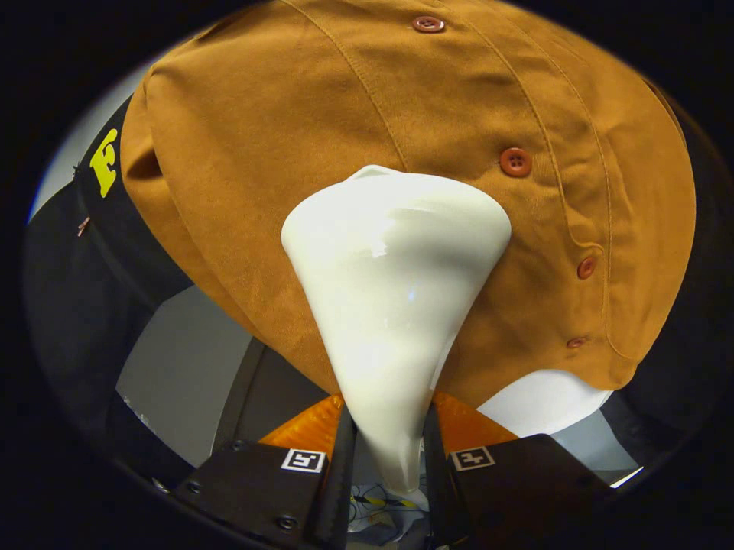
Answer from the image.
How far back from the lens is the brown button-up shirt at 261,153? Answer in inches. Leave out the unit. 3.9
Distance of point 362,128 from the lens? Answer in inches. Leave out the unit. 3.5
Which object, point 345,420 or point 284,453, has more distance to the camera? point 345,420
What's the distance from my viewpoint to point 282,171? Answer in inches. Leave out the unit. 4.0
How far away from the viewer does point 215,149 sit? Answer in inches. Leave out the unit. 3.8
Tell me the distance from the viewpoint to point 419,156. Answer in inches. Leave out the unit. 3.6
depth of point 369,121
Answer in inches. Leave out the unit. 3.5
